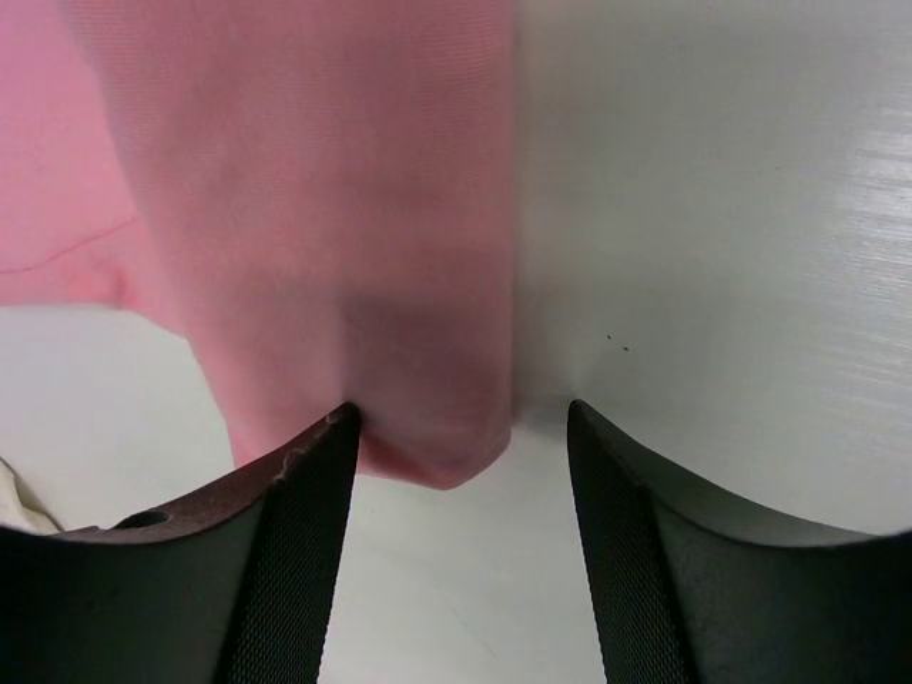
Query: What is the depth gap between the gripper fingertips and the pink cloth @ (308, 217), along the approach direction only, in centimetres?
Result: 2.7
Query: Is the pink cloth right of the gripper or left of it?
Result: left
